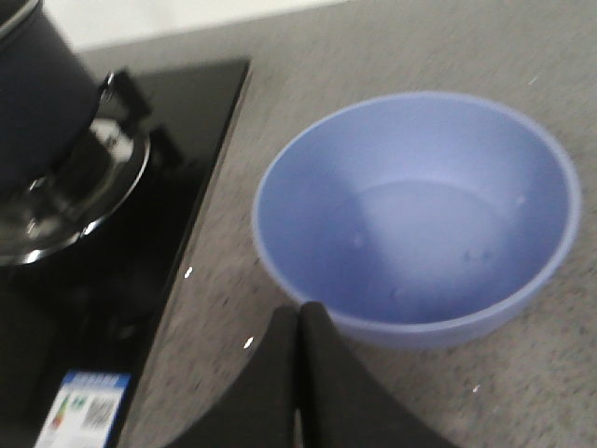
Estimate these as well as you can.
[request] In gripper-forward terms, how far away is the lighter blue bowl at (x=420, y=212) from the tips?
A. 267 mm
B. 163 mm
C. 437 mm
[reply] B
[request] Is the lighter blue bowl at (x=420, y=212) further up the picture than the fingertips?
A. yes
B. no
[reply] A
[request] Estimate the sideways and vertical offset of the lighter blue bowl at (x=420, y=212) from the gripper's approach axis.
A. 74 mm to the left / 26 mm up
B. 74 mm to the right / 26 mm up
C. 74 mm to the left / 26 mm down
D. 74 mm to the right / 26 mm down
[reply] D
